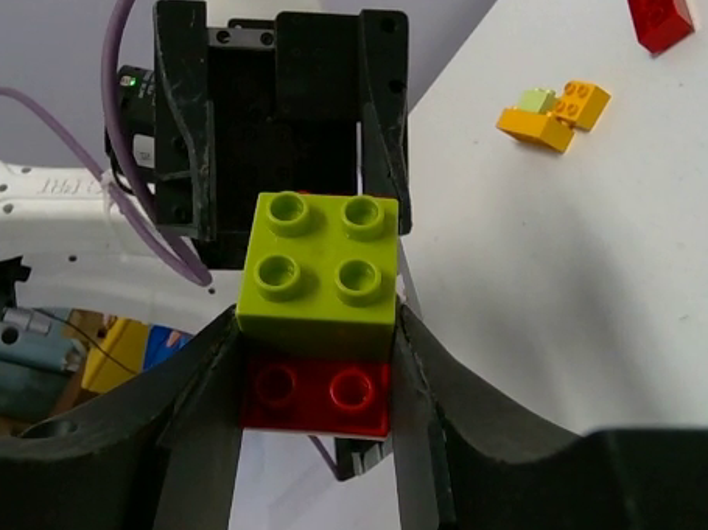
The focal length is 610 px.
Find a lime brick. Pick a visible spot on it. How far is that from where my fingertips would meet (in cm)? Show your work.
Where the fingertips would meet: pixel (321, 316), depth ~ 14.9 cm
Lime brick: pixel (318, 289), depth ~ 12.3 cm
Forward = object depth - fingertip depth = 12.3 - 14.9 = -2.6 cm
Right of the fingertips ~ 0.0 cm
Down from the fingertips ~ -0.8 cm
Distance = sqrt(forward**2 + right**2 + down**2) = sqrt((-2.6)**2 + 0.0**2 + (-0.8)**2) = 2.7 cm
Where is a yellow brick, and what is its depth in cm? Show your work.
Location: (539, 129)
Edges: (500, 118), (570, 138)
Size in pixels = sqrt((570 - 500)**2 + (138 - 118)**2) = 73 px
Real size ~ 6.4 cm
Depth = focal length * real size / size in pixels = 610 * 6.4 / 73 = 53.5 cm
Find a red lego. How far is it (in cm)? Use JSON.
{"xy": [660, 13], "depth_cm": 44.0}
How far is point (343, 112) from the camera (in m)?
0.284
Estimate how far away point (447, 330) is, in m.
0.552
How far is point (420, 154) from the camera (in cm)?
70.8
